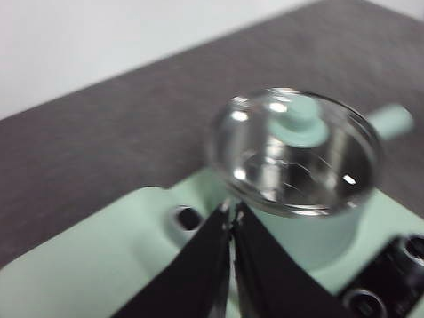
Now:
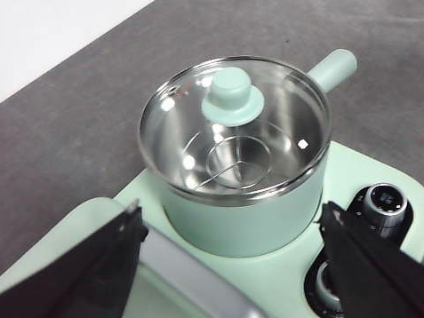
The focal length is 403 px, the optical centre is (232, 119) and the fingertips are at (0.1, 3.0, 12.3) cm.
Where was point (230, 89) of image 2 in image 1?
[302, 114]
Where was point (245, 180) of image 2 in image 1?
[287, 202]
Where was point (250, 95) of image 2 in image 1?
[316, 124]
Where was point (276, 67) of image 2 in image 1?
[340, 108]
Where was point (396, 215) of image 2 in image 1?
out of view
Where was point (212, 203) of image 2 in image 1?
[261, 208]
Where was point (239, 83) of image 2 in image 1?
[311, 110]
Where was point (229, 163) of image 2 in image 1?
[274, 185]
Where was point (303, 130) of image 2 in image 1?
[351, 169]
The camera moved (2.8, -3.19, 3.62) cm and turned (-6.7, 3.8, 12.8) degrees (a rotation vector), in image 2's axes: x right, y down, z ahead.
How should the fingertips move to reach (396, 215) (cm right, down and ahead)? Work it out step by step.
In image 1: out of view, so can't triangulate
Depth by eye: about 33.6 cm
Right of the camera: about 13.5 cm
Down from the camera: about 8.0 cm
From the fingertips = (right, down, depth) - fingertips = (13.5, 8.0, 33.6) - (0.1, 3.0, 12.3) = (13.4, 5.0, 21.3) cm
Would the fingertips close on that exact spot? no
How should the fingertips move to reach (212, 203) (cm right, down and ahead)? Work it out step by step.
In image 1: (261, 208)
Lens distortion: small
Corrected for the turn = (261, 208) rotated by (6.7, -3.8, -12.8) degrees = (248, 154)
Disparity in y = 154 - 203 = -49 px
Pixels from centre = 154 - 119 = 35 px
Depth = (focal length * move down - pixels from centre * move ahead) / disparity = (403 * (-3.19) - 35 * 3.62) / (-49) = (-1285.57 - 126.7) / (-49) = -1412.27 / (-49) = 28.8 cm
Right of the camera = (x - centre x) * depth / focal length = (212 - 232) * 28.8 / 403 = -1.4 cm
Down from the camera = (y - centre y) * depth / focal length = (203 - 119) * 28.8 / 403 = 6.0 cm
From the fingertips = (right, down, depth) - fingertips = (-1.4, 6.0, 28.8) - (0.1, 3.0, 12.3) = (-1.5, 3.0, 16.5) cm
Would the fingertips close on that exact spot? no
